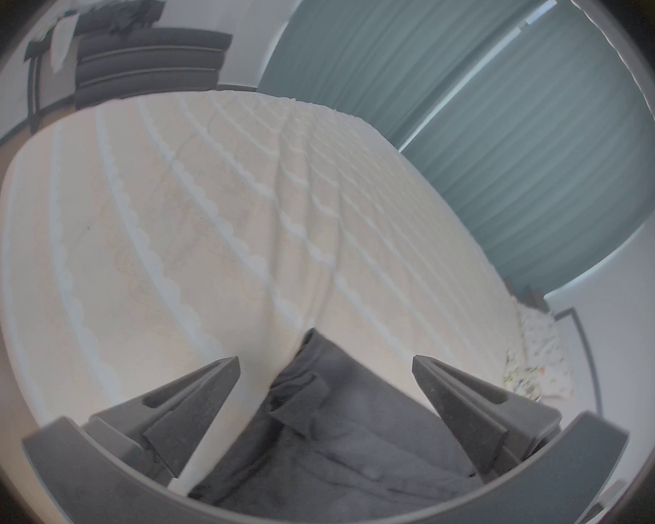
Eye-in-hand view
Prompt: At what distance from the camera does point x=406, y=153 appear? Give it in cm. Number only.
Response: 124.0

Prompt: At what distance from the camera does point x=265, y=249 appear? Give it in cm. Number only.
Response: 18.7

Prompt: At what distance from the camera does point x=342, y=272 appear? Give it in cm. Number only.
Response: 23.3

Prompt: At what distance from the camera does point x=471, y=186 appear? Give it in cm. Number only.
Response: 111.6

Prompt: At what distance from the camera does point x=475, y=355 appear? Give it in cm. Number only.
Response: 33.5

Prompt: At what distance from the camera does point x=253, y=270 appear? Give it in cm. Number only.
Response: 17.1

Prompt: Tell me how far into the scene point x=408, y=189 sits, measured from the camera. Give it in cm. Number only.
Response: 62.4

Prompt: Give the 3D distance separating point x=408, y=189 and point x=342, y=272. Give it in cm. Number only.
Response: 55.1

